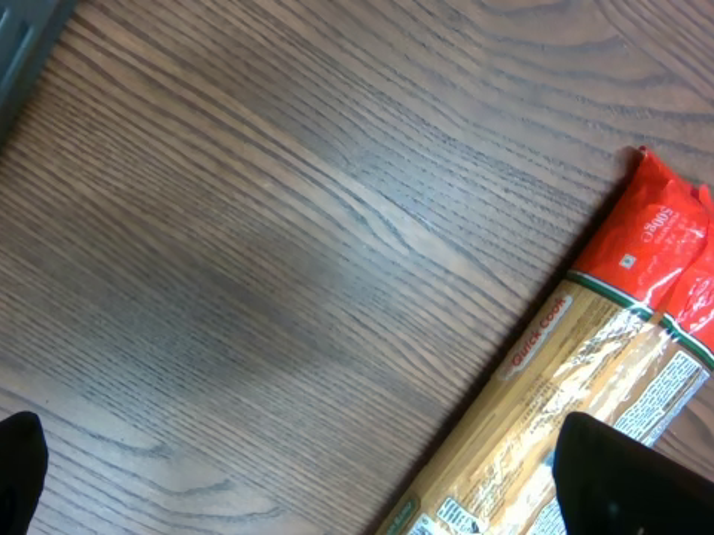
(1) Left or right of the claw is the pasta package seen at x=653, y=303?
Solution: Right for the pasta package seen at x=653, y=303.
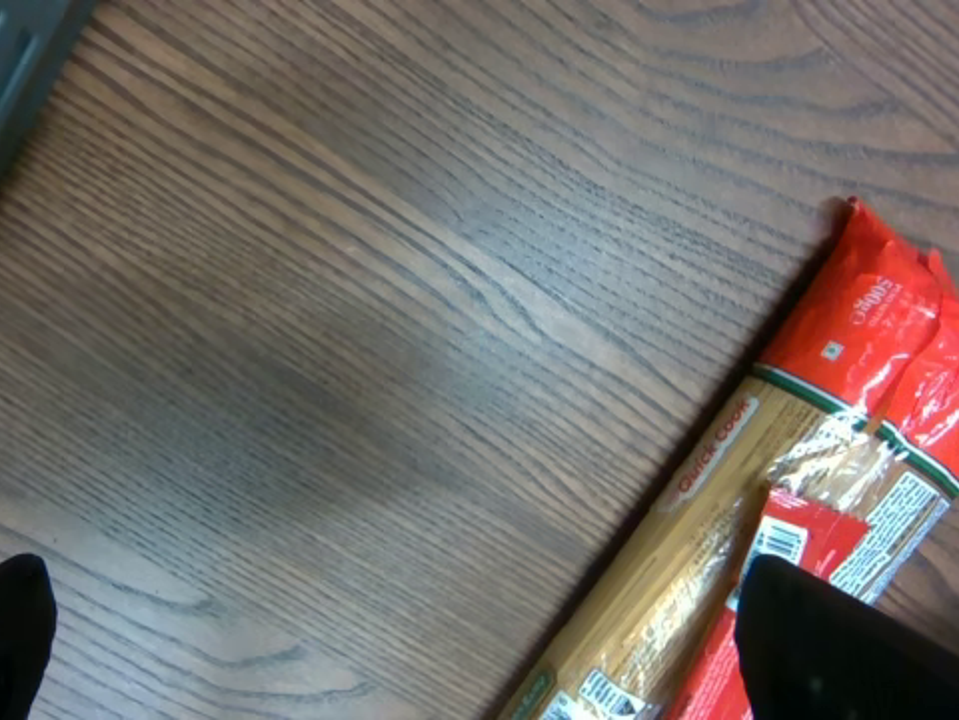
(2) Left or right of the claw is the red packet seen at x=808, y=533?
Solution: Right for the red packet seen at x=808, y=533.
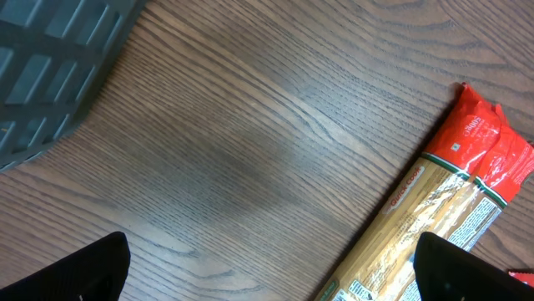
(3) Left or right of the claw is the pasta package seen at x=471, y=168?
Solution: Right for the pasta package seen at x=471, y=168.
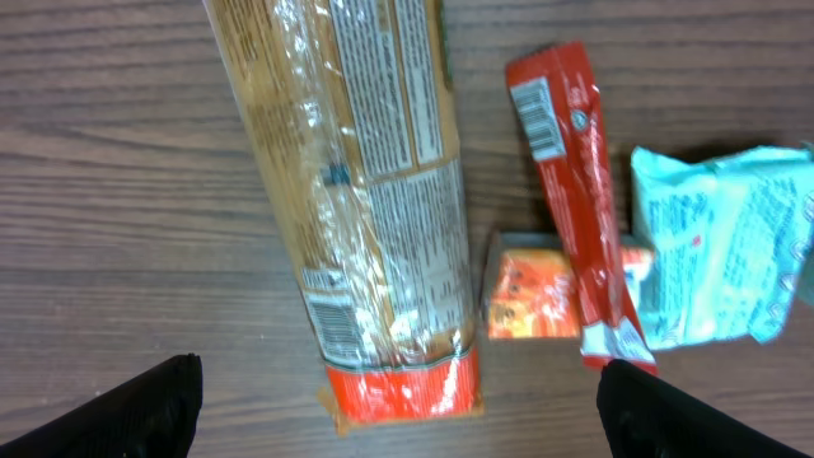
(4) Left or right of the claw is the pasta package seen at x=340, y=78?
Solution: Left for the pasta package seen at x=340, y=78.
